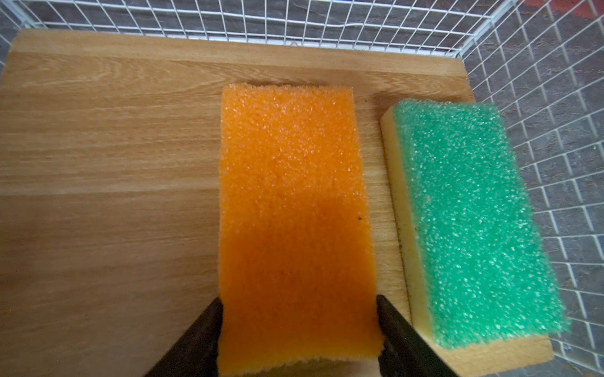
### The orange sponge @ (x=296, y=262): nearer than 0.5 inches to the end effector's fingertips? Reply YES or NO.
NO

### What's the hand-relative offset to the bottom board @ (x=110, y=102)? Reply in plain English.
The three-part move needed to put the fingertips on the bottom board is 4.0 inches left, 2.9 inches up and 2.5 inches forward.

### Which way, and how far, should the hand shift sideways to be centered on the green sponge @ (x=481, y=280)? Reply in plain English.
The lateral offset of the green sponge @ (x=481, y=280) from the gripper fingertips is 3.4 inches right.

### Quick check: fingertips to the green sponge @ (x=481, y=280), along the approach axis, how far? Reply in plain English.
The remaining forward travel before the fingers are even with the green sponge @ (x=481, y=280) is 0.3 inches.

